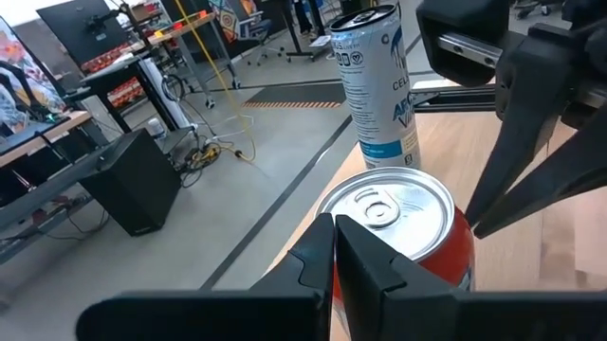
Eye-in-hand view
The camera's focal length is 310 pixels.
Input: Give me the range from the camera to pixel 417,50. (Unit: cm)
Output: The camera is 328.2 centimeters from pixel 417,50.
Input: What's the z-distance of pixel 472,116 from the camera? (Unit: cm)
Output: 35.8 centimeters, roughly.
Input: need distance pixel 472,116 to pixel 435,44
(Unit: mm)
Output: Approximately 207 millimeters.
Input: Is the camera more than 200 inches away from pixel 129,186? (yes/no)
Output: No.
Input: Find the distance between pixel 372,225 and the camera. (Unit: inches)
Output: It's roughly 4.6 inches from the lens.
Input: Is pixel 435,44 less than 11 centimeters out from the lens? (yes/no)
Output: No.
